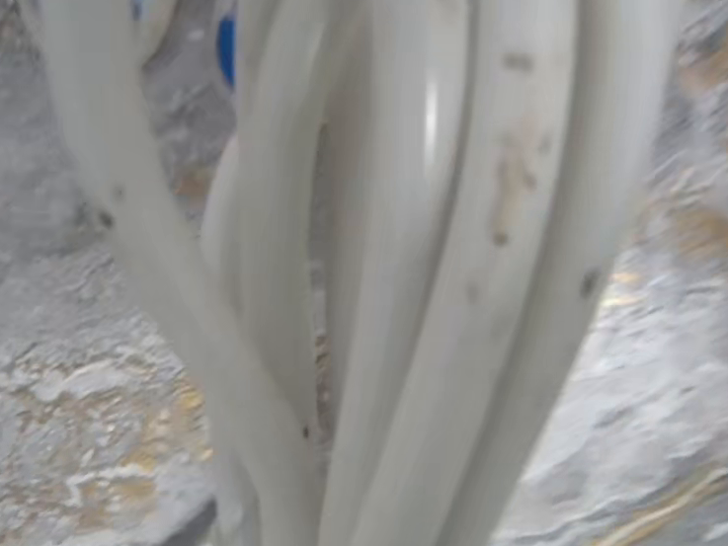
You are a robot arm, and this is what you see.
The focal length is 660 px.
**Find the depth of pixel (66,350). Use centimetres. A rough figure will do. Don't use digits.**
sixteen centimetres

**Where along the depth axis is pixel (568,436), counting from the camera? Use centimetres. A rough figure will do. Don't use digits.**
sixteen centimetres

**How long would a straight line from pixel (615,326) to pixel (114,319) be? Use centimetres. A rough figure will do. Don't use digits.**
twelve centimetres

**between pixel (6,526) and pixel (615,326) which is further from camera**
pixel (6,526)

**At what distance from the camera does pixel (157,374) appear? Use centimetres. A rough figure will do. Don't use digits.**
sixteen centimetres

